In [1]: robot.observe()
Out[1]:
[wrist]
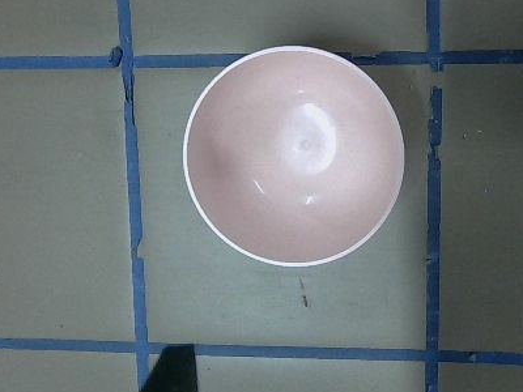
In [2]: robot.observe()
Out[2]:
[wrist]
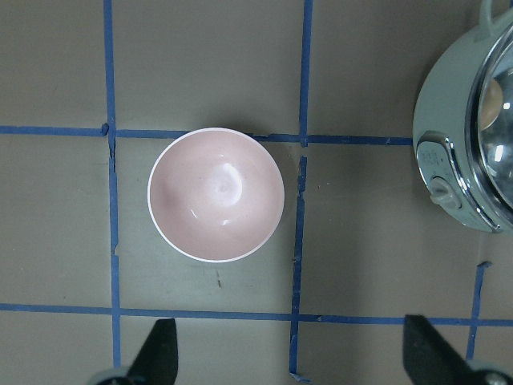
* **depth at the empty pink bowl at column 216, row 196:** 468 millimetres
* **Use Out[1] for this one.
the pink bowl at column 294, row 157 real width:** 149 millimetres
